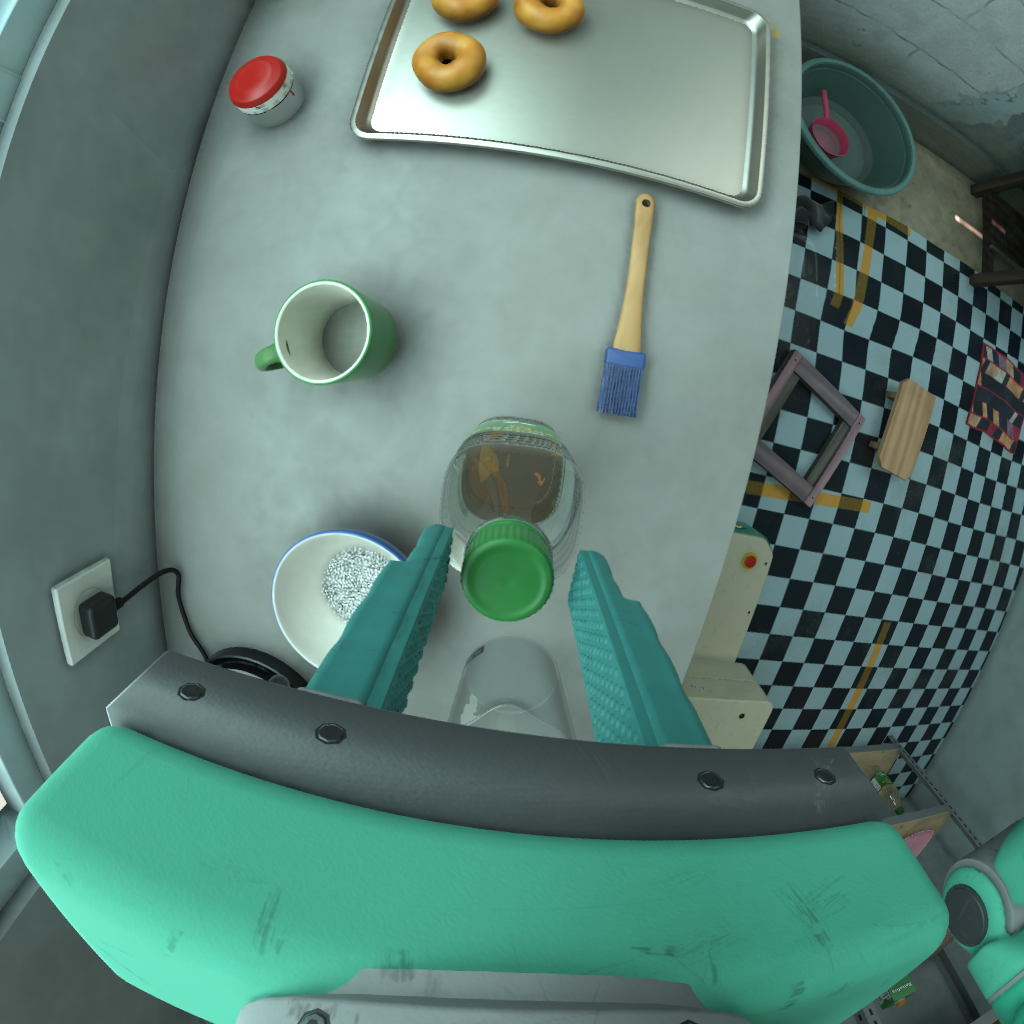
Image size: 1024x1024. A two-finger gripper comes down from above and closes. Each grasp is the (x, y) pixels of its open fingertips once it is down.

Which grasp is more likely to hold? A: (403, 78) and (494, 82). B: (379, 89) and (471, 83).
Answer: A

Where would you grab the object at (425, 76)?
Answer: [[405, 79], [497, 60]]

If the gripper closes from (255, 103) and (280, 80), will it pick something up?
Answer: No

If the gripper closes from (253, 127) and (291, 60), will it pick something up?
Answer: Yes

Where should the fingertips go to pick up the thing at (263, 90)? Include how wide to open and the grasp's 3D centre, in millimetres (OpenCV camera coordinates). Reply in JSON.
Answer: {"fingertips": [[236, 120], [300, 64]], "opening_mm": 82, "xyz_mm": [-235, -404, 327]}

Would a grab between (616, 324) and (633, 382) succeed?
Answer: No

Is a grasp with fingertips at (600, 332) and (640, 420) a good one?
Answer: Yes

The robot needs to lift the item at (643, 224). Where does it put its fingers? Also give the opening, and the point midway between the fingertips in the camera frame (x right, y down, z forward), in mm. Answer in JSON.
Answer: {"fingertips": [[600, 297], [664, 305]], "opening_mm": 59, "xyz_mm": [107, -187, 413]}

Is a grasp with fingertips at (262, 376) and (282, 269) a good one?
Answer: No

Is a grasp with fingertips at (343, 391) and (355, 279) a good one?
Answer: Yes

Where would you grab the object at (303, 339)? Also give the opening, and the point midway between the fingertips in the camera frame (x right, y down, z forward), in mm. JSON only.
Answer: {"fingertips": [[349, 387], [372, 291]], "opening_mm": 90, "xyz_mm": [-137, -156, 425]}

